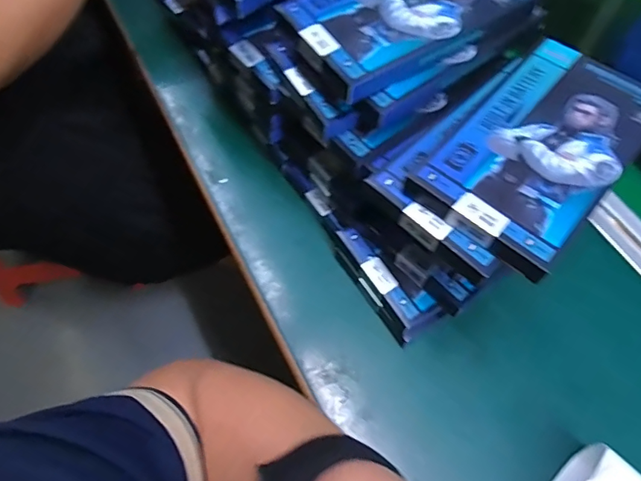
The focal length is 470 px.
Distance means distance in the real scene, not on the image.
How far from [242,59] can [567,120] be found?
0.802 ft

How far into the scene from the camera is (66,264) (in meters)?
0.922

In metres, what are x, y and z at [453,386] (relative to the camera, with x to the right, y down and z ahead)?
(0.103, 0.113, 0.369)

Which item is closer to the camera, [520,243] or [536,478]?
[520,243]

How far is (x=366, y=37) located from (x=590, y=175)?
0.539 feet

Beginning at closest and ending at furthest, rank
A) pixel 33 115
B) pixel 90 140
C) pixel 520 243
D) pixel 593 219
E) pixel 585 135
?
pixel 520 243 < pixel 585 135 < pixel 593 219 < pixel 33 115 < pixel 90 140

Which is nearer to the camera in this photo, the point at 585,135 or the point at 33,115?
the point at 585,135

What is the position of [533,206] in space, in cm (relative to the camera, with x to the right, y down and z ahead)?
(12.2, -2.0, 27.4)

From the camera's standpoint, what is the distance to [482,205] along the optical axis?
10.79 inches

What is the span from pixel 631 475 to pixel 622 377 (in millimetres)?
111

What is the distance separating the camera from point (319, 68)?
1.034 feet

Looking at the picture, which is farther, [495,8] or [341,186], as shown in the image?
[341,186]

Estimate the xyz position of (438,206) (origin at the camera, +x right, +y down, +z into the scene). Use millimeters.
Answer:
(72, -21, 288)

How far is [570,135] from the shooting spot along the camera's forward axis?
29.9cm

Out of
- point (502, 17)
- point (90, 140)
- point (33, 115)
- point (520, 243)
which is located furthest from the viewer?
point (90, 140)

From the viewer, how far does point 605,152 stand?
0.957 ft

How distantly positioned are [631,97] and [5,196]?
0.853 meters

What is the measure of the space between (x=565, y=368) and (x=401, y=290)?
0.152m

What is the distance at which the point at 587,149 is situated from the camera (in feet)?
0.963

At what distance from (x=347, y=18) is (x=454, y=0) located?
0.252ft

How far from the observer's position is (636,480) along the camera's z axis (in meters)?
0.293

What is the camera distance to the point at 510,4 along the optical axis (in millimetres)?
330

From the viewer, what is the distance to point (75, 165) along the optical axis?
2.639 ft
